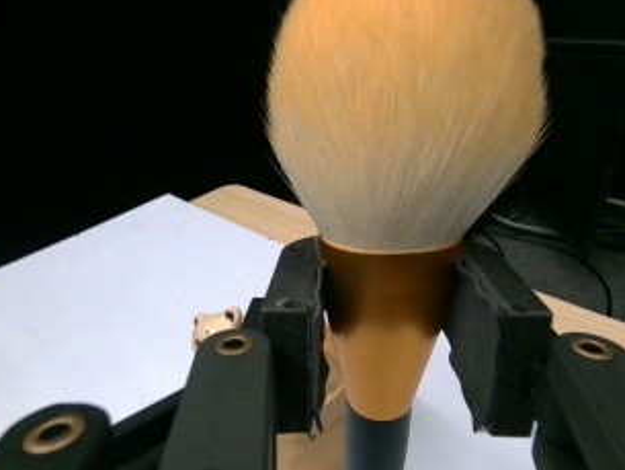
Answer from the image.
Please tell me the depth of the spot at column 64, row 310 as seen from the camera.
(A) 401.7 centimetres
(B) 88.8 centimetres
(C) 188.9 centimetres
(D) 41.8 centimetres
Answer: (D) 41.8 centimetres
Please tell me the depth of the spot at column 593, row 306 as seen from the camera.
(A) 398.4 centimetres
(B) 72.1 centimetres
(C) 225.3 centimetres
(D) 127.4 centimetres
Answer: (D) 127.4 centimetres
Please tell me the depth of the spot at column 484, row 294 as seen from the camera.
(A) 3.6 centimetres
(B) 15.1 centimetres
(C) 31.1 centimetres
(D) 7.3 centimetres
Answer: (D) 7.3 centimetres
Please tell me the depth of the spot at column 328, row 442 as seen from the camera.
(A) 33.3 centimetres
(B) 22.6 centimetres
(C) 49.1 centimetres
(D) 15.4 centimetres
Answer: (B) 22.6 centimetres
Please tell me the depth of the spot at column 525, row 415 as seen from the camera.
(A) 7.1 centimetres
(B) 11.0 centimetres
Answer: (A) 7.1 centimetres
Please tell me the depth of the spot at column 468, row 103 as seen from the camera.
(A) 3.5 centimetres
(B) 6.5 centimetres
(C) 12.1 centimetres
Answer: (B) 6.5 centimetres
